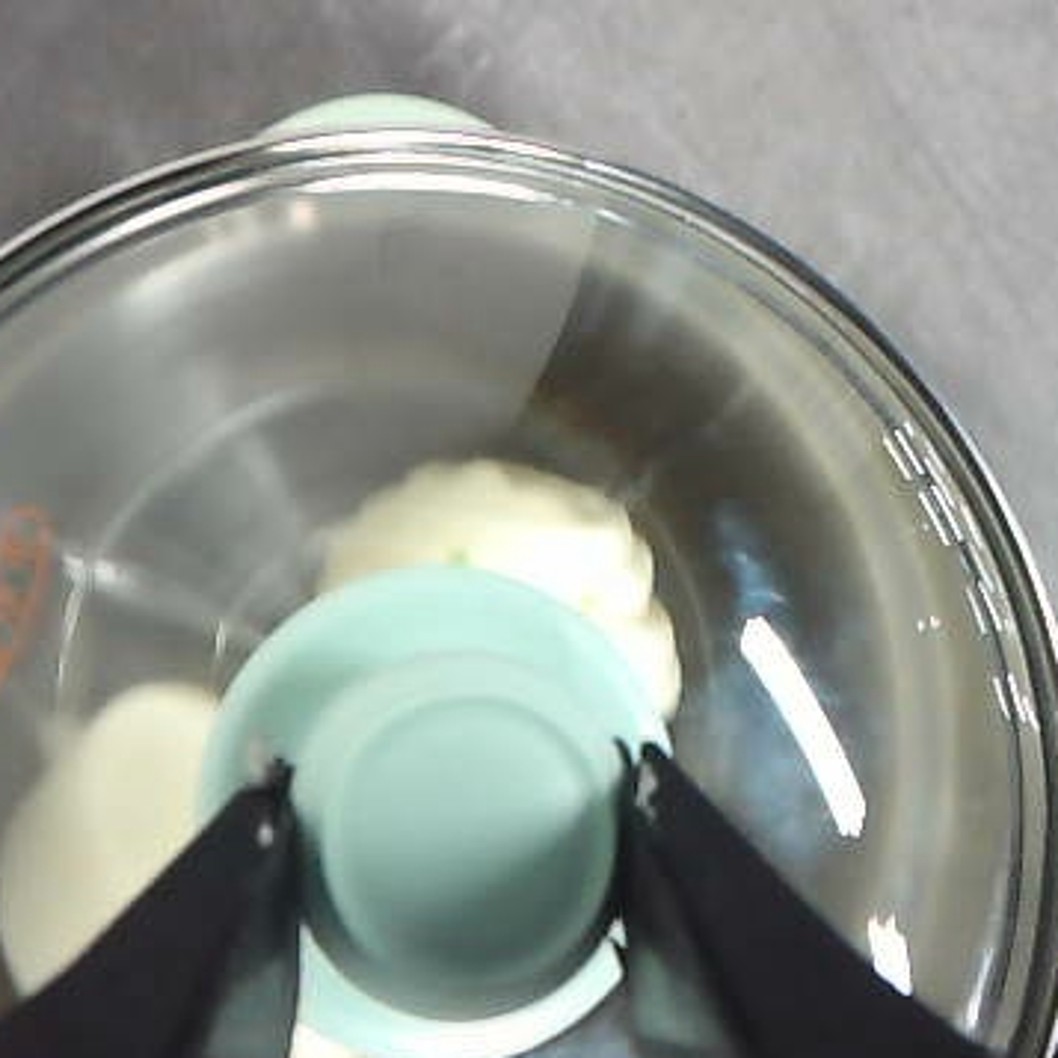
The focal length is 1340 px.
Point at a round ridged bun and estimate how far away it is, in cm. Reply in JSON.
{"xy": [514, 537], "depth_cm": 18.9}
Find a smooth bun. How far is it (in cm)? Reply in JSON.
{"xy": [96, 816], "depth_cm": 18.1}
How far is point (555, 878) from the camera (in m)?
0.109
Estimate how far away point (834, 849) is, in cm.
17.5
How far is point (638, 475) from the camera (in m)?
0.187
